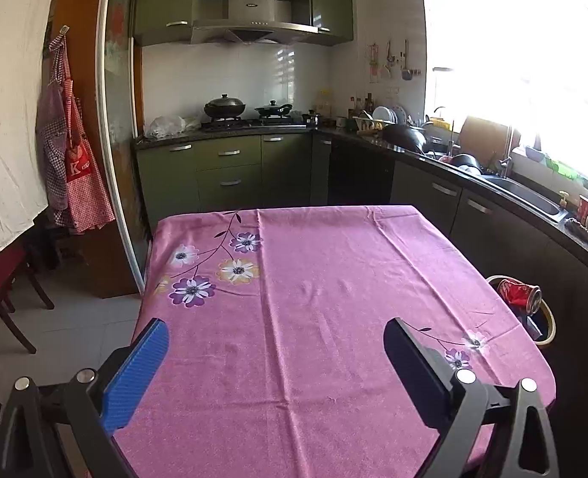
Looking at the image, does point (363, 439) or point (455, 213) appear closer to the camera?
point (363, 439)

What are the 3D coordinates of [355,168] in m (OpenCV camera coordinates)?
(0.362, -0.409, 1.466)

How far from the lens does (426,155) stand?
3.720 feet

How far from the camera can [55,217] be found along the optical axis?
836 mm

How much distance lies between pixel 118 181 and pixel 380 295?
1.284 metres

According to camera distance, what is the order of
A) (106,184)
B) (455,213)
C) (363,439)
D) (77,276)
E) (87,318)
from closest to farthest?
(363,439) < (455,213) < (106,184) < (87,318) < (77,276)

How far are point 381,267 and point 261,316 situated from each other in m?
0.230

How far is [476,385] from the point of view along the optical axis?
59mm

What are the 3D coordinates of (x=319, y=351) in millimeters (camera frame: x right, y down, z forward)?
(31, 132, 288)

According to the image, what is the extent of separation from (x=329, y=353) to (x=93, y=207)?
1241mm

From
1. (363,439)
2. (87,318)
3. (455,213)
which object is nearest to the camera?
(363,439)

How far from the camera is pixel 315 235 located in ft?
1.752

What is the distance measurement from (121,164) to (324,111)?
6.181ft

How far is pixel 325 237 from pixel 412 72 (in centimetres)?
166.7

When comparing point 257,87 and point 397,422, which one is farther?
point 257,87

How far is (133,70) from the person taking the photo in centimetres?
131.2

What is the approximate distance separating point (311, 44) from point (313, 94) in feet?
1.712

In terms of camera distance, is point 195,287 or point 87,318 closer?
point 195,287

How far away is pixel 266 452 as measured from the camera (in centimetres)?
17.8

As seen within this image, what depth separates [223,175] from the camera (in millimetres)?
1746

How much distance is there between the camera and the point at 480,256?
0.799 meters

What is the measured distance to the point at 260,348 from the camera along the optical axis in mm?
288

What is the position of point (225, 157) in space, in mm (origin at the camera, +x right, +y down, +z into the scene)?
(-462, -563, 1700)
